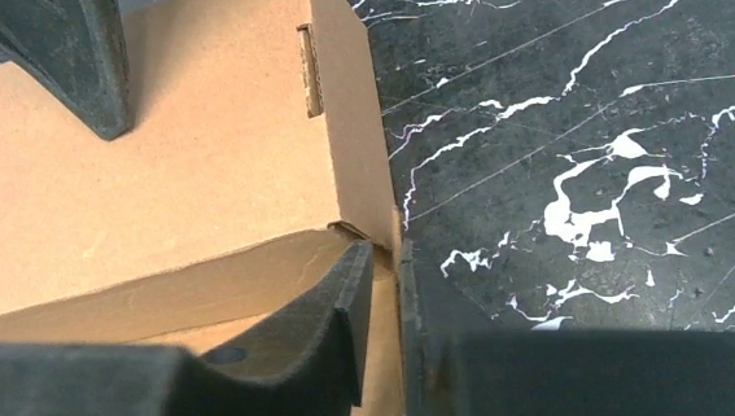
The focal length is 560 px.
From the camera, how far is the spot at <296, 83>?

0.15 m.

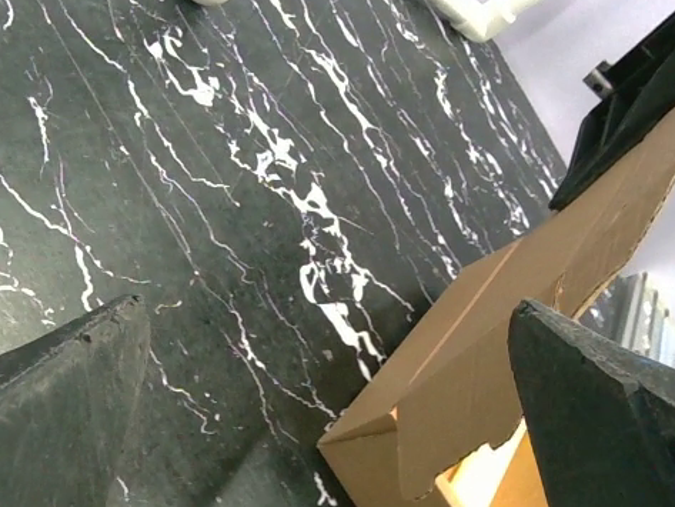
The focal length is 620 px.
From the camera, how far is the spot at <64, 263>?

0.22 m.

